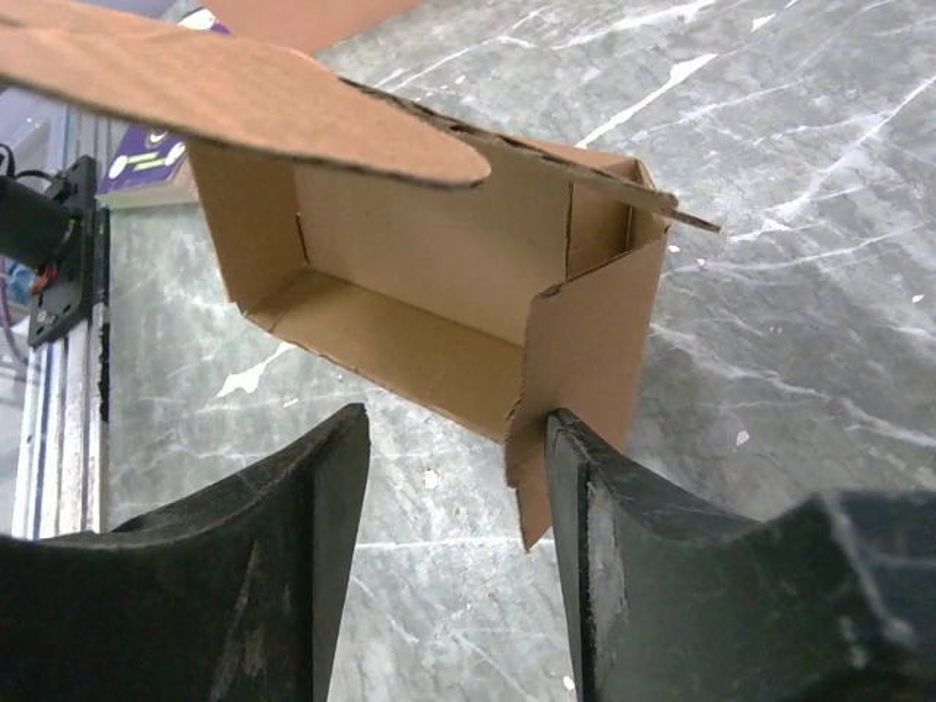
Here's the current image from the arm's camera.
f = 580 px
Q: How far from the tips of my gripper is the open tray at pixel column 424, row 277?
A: The open tray at pixel column 424, row 277 sits 4.6 inches from the gripper's fingertips.
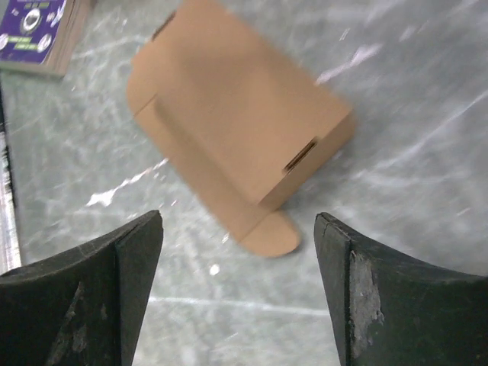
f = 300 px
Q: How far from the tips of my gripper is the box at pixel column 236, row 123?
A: The box at pixel column 236, row 123 sits 3.7 inches from the gripper's fingertips.
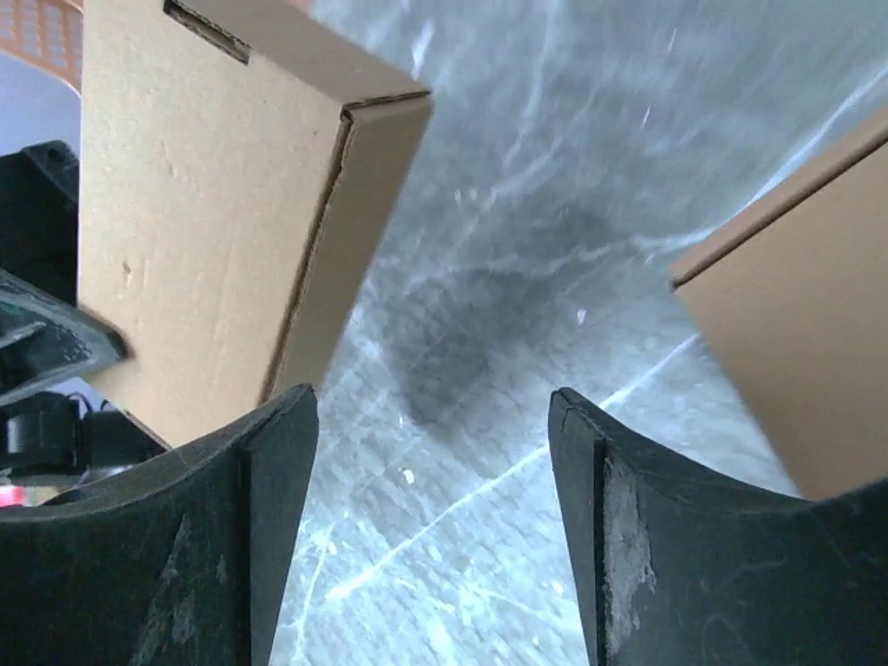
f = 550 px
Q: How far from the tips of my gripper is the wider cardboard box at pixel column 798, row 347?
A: The wider cardboard box at pixel column 798, row 347 sits 3.3 inches from the gripper's fingertips.
